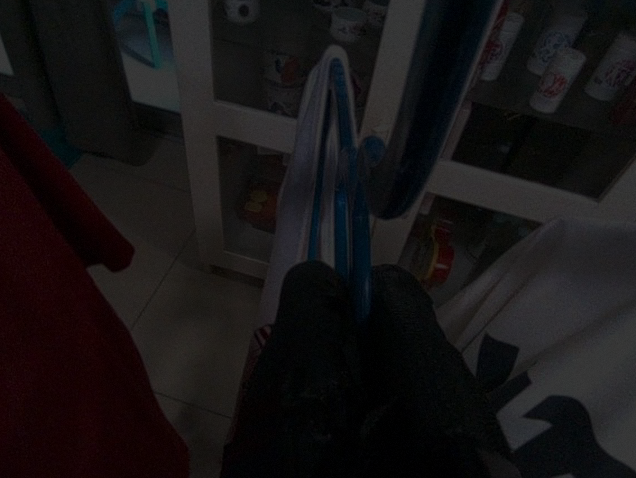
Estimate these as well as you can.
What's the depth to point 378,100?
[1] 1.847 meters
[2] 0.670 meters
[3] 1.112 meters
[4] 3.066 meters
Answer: 2
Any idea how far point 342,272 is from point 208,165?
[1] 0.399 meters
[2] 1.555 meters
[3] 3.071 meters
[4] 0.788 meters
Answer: 4
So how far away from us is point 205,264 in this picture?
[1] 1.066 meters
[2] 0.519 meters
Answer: 1
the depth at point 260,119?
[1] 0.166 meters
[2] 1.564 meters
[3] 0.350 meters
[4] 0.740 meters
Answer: 4
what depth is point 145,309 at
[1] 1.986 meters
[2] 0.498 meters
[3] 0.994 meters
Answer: 3
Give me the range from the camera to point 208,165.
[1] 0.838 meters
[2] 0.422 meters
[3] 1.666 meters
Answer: 1
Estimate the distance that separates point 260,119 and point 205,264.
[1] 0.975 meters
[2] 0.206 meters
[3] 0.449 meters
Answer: 3
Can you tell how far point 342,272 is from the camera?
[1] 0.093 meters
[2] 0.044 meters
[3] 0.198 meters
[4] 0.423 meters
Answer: 1
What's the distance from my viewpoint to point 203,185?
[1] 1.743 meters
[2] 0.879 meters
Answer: 2
